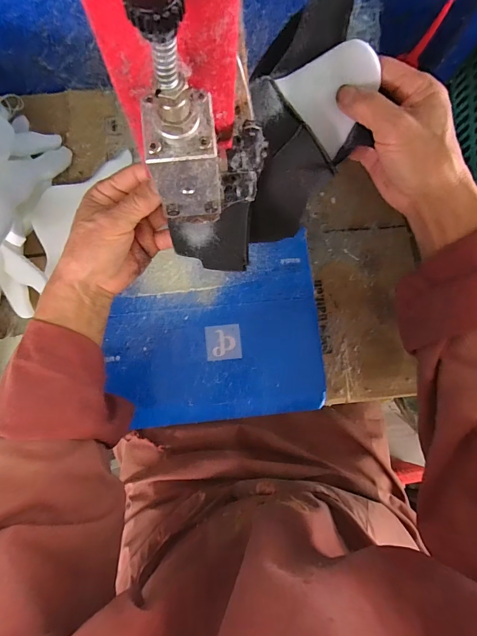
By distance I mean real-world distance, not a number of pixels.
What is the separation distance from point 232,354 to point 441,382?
0.802 feet

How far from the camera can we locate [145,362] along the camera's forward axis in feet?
1.479

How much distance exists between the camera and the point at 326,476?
0.503m

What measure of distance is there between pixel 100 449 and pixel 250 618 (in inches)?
7.31

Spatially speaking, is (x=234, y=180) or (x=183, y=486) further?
(x=183, y=486)

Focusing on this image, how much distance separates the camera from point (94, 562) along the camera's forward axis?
29.6 cm

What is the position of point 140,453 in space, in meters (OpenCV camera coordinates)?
(-0.151, 0.209, 0.532)

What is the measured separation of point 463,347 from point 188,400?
310 mm

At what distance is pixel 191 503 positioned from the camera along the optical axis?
0.484 m

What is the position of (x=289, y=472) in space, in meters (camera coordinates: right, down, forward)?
(0.075, 0.229, 0.514)

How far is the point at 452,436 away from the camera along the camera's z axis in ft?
0.923

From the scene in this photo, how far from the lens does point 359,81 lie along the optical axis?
28.1cm

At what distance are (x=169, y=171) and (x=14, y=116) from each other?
1.534 feet

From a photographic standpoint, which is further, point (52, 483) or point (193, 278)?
point (193, 278)

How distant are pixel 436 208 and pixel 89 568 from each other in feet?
1.350

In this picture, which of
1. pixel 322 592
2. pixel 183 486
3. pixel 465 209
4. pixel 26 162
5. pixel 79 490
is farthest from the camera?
pixel 183 486

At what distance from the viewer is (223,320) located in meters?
0.466

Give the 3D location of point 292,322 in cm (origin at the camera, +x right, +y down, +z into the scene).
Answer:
(7.2, 0.6, 46.7)

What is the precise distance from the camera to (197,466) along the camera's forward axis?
1.730ft

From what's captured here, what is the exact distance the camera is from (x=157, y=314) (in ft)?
1.514

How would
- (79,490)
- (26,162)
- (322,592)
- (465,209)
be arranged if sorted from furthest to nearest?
(26,162) > (79,490) > (465,209) > (322,592)

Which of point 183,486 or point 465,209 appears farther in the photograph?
point 183,486

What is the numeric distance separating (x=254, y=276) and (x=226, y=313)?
0.217ft
